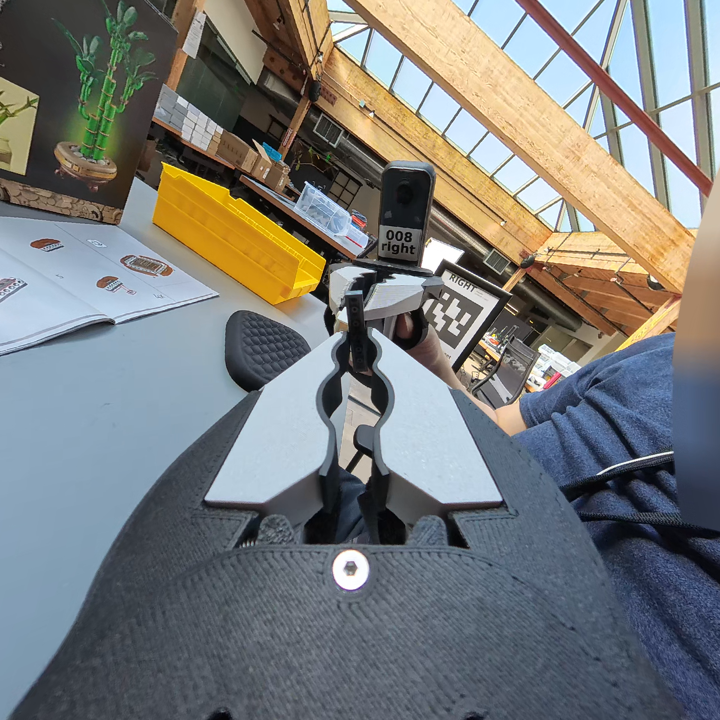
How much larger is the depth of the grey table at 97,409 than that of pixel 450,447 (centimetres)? 13.6 cm
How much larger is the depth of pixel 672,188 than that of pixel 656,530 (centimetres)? 454.3 cm
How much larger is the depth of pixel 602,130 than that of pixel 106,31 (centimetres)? 459.1 cm
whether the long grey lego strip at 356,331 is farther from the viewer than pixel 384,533 no
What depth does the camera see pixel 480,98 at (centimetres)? 364.6 cm
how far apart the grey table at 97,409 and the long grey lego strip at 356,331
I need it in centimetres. 20.3 cm
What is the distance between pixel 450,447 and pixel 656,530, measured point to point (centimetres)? 20.4 cm
